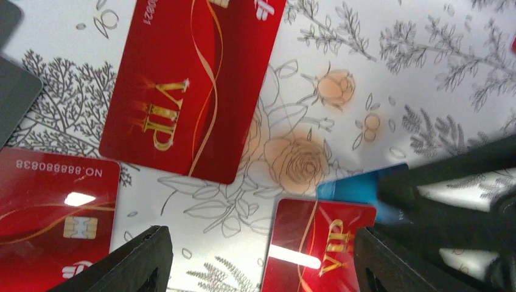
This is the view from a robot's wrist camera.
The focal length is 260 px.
Q: With a dark bar growing down from the image's top, would the blue card at [353, 188] stay uncovered longer than the black VIP credit card at [20, 84]?
A: Yes
Q: If you trim the photo inward from its right edge, which gets cut off first, the black VIP credit card at [20, 84] or the blue card at [353, 188]?
A: The blue card
Q: If the picture were rotated 90 degrees clockwise, would the red VIP card at [58, 188] appear above or below the blue card at [353, 188]?
A: Above
Q: Where should a text box go to avoid covering the red VIP card at [58, 188], right or left?
A: Right
